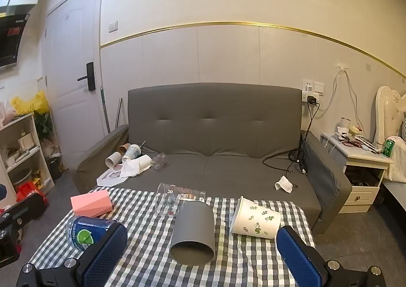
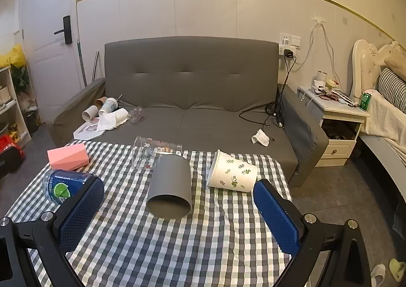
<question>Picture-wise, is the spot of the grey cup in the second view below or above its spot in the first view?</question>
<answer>above</answer>
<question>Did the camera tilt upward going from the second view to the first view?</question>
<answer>yes</answer>
